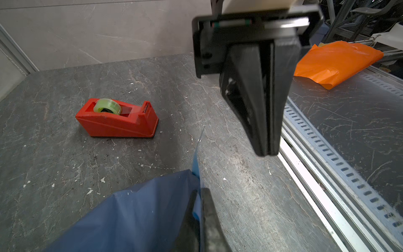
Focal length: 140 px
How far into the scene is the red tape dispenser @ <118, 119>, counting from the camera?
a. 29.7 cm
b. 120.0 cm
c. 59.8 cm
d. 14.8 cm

a.

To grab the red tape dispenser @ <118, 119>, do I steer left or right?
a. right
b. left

b.

